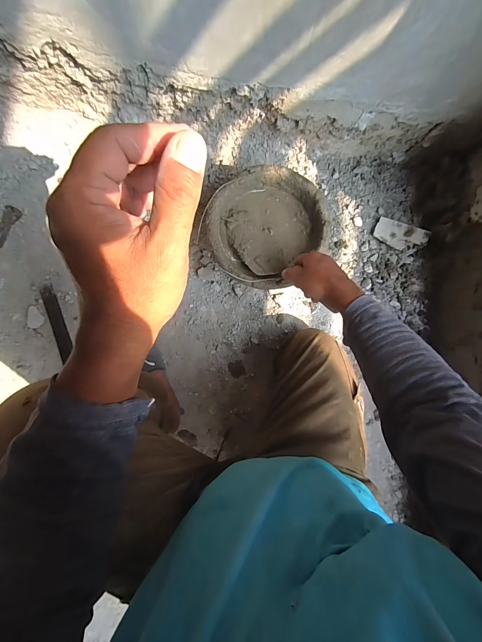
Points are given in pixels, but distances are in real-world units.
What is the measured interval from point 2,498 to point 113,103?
2.424ft

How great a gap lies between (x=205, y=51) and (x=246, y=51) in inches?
2.66

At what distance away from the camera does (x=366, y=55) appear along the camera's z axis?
1.526ft

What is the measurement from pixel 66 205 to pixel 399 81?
642 millimetres

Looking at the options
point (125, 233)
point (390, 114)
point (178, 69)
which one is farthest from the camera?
point (390, 114)

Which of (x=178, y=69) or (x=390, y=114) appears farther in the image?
(x=390, y=114)

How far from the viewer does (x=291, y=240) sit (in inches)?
25.16

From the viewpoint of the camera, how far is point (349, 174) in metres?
0.762

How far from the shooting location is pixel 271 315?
0.745 m

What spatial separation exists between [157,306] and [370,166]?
0.819 m

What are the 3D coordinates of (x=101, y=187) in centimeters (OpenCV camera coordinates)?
(-7.0, -6.7, 14.5)

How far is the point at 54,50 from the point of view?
1.611ft

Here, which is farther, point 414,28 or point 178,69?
point 178,69

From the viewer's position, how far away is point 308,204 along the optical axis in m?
0.607

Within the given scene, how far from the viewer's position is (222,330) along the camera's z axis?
0.736 meters

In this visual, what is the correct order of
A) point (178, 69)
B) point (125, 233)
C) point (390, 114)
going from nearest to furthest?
point (125, 233)
point (178, 69)
point (390, 114)

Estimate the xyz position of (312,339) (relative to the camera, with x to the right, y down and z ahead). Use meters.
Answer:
(0.159, 0.042, 0.640)

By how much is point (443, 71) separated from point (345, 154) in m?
0.276

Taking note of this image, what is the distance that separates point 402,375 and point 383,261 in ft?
1.647

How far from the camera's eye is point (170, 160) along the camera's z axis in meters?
0.142

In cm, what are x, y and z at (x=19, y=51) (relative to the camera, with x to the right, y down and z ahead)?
(-38.5, -46.9, 49.9)

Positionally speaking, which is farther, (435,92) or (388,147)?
(388,147)

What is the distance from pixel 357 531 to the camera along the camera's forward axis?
0.283 m
